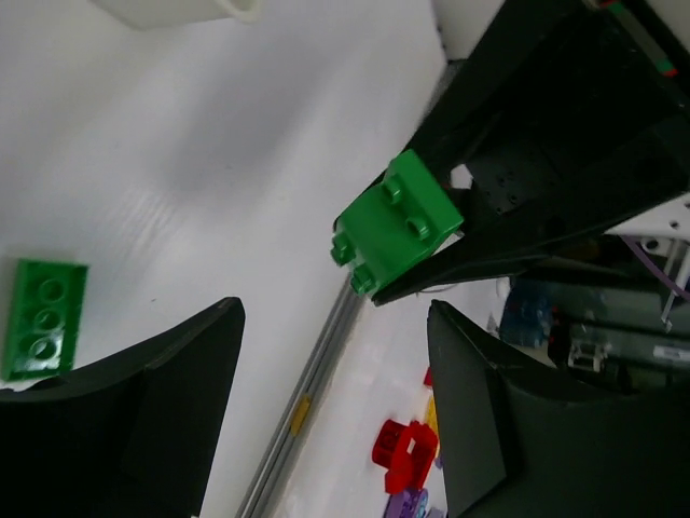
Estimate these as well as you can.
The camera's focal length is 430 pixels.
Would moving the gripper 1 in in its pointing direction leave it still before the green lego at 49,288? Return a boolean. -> True
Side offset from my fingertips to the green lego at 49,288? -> Left: 15.3 cm
